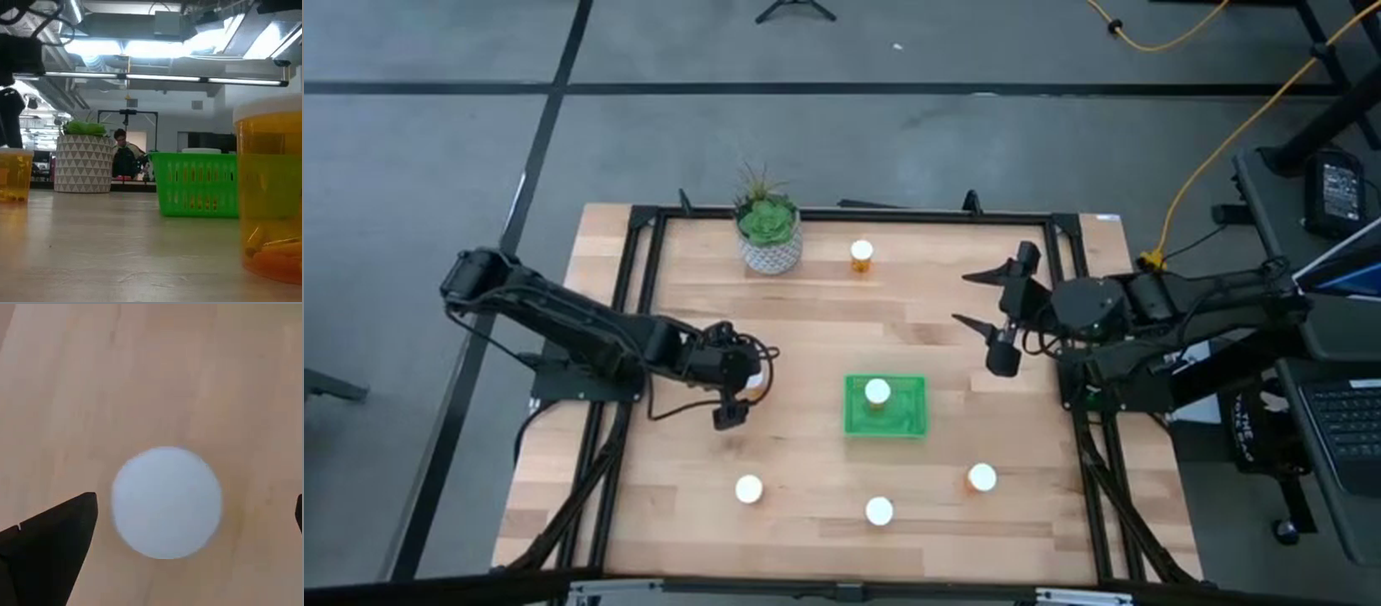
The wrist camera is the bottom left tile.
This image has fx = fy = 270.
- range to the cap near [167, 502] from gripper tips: 0.008 m
